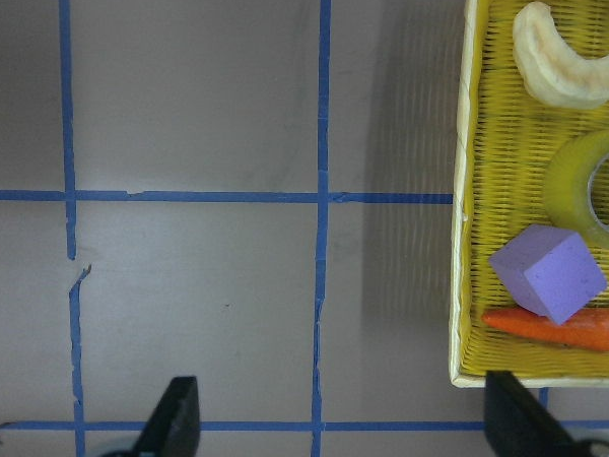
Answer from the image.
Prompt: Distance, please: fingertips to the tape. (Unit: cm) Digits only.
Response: 35.8

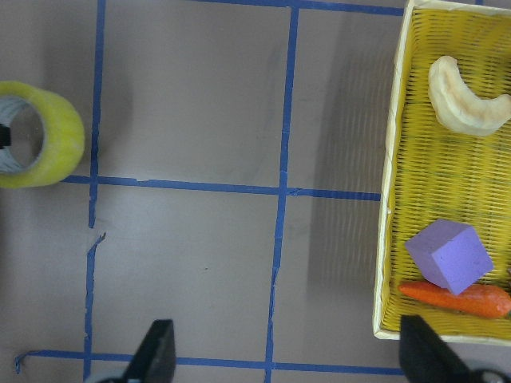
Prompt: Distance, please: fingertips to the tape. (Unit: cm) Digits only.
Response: 33.3

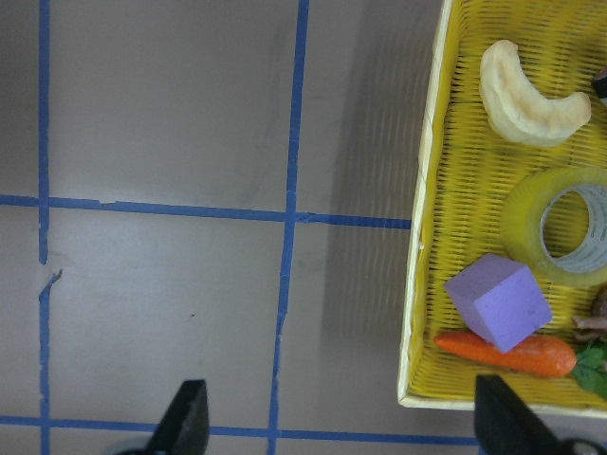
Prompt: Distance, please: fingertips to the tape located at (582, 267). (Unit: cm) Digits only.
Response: 35.3

